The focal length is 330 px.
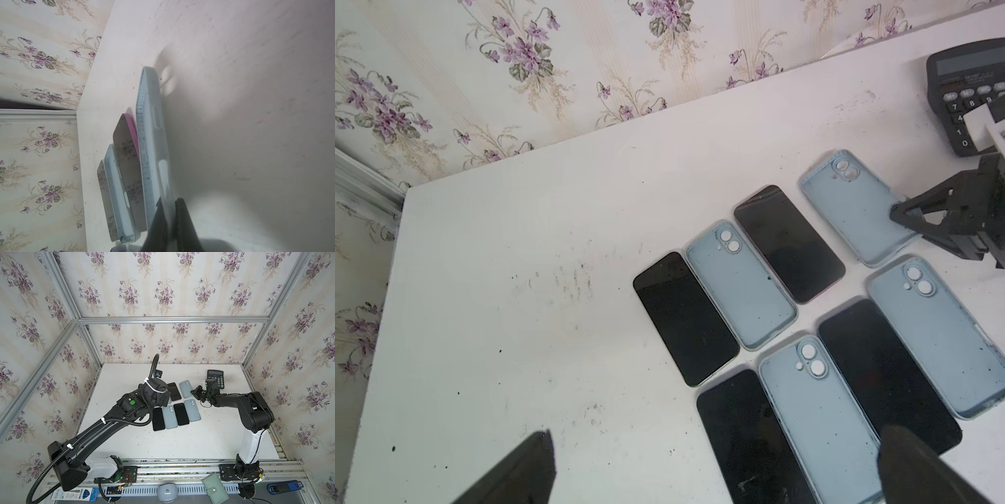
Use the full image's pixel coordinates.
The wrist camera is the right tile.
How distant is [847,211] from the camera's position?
0.398 m

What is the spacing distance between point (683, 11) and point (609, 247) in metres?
0.333

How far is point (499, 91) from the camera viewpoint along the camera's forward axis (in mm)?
547

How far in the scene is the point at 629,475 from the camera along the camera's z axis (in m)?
0.347

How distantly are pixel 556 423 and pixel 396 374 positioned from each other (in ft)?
0.770

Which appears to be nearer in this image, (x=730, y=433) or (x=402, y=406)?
(x=730, y=433)

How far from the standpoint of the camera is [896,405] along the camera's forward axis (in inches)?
11.62

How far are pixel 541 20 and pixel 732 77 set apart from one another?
0.940ft

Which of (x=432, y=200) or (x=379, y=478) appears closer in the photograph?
(x=379, y=478)

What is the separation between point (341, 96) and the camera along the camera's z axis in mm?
536

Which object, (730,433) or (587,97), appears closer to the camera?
(730,433)

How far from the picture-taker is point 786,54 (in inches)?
21.37

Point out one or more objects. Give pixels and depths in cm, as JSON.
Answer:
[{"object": "phone", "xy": [758, 465], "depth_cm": 30.9}, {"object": "calculator", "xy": [970, 68], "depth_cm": 40.2}, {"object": "desk", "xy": [507, 325], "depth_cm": 46.3}]

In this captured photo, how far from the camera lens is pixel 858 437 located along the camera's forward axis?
11.68 inches

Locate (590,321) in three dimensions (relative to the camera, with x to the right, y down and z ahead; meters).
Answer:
(-0.095, 0.081, 0.434)

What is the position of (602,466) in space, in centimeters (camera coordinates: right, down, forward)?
(-6.6, 20.8, 35.8)

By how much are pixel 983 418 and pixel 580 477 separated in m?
0.404

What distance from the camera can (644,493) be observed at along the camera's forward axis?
13.23 inches
